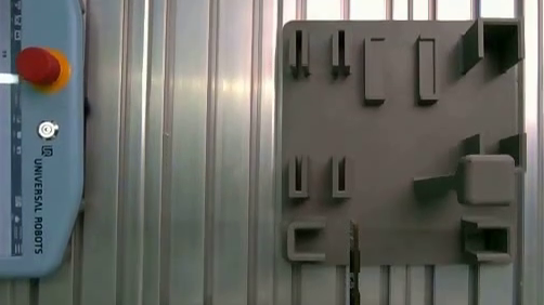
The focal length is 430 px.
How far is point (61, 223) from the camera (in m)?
0.352
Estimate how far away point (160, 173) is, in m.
0.385
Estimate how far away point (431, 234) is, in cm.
37.8
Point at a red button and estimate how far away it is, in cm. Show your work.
Location: (37, 66)
Edge pixels: (38, 48), (38, 84)
Apparent span = 84 − 48 = 36 px
Actual span ≈ 2.9 cm
Distance = focal length × actual span ÷ apparent span = 430 × 2.9 ÷ 36 = 34.6 cm
